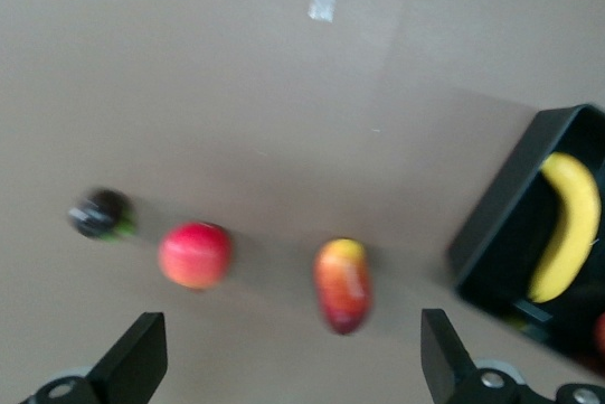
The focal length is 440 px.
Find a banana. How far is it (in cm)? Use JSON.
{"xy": [567, 252], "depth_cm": 51.0}
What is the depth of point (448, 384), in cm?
11.6
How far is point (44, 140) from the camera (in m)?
0.560
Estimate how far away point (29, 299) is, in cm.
60.0
